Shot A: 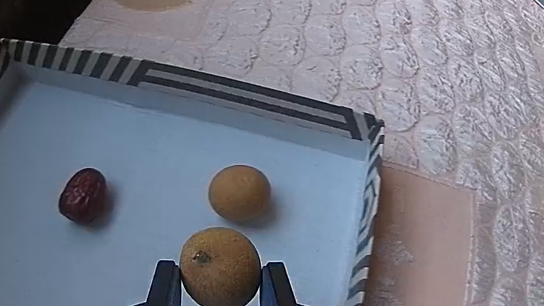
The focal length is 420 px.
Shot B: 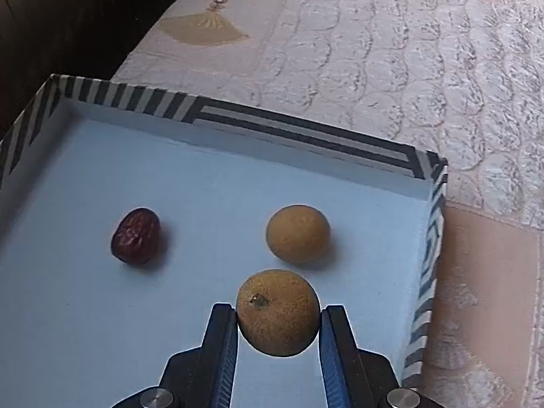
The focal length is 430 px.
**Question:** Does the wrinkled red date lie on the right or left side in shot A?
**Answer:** left

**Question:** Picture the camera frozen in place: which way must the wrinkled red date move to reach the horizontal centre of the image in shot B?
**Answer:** right

